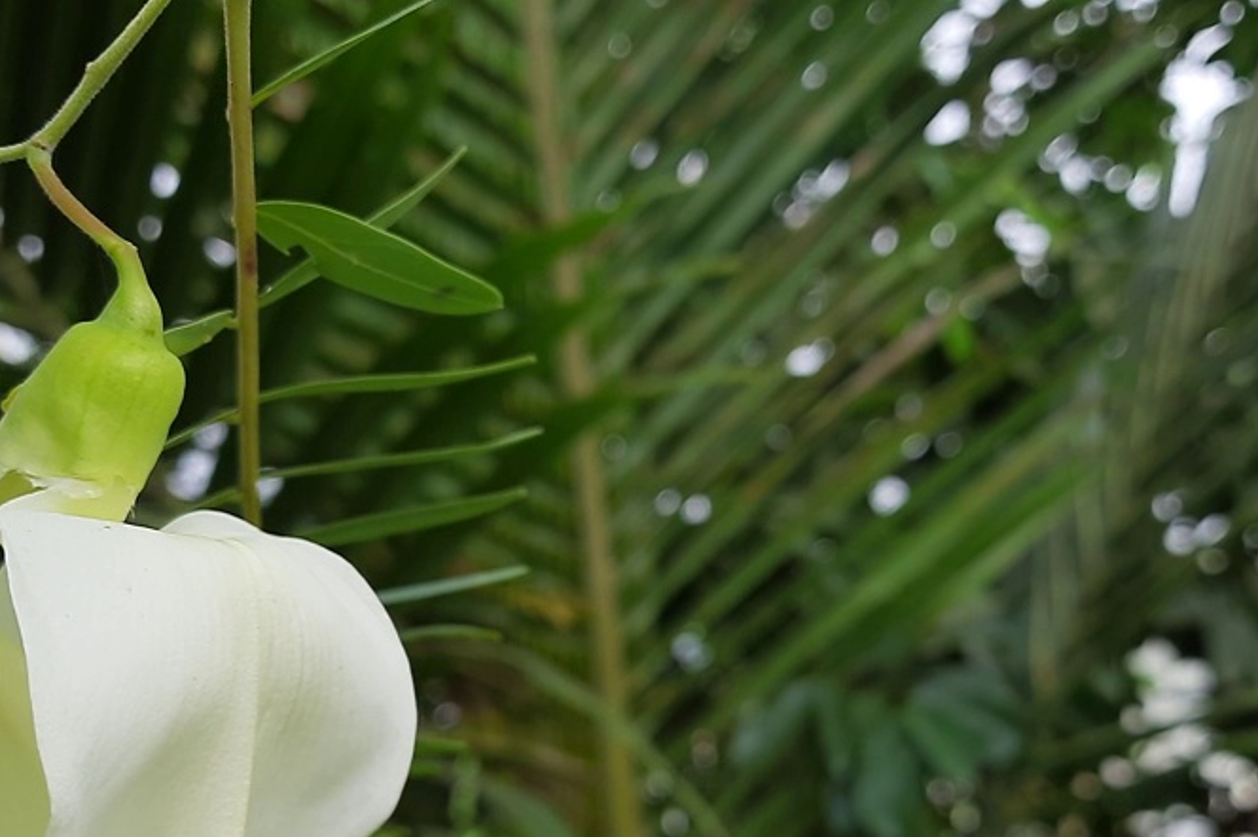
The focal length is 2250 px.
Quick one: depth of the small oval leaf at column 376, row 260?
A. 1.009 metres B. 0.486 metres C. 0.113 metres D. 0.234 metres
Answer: D.
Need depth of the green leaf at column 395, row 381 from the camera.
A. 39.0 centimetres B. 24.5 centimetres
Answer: B.
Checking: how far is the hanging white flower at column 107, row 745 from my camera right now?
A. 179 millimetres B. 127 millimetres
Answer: A.
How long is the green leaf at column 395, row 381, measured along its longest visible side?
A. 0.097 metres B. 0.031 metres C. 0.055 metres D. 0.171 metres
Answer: B.
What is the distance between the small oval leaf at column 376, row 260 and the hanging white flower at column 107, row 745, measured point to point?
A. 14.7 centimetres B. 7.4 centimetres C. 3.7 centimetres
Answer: B.
